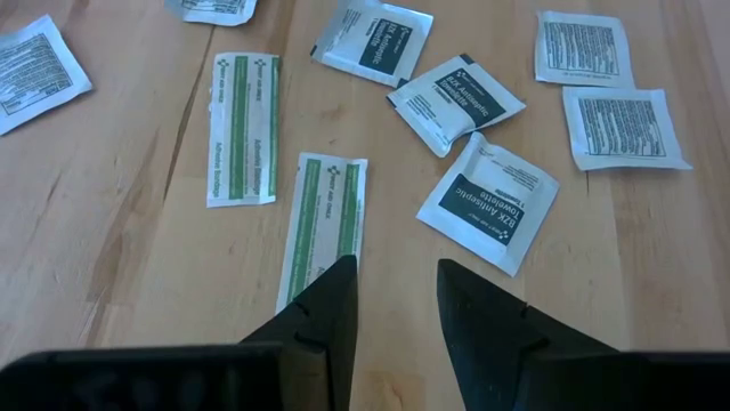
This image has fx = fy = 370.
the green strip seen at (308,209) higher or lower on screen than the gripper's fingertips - Higher.
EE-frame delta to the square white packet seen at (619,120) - 5 in right, 1 in up and 4 in forward.
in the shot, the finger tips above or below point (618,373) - Above.
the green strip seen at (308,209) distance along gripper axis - 3 in.
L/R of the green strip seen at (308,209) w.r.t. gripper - Left.
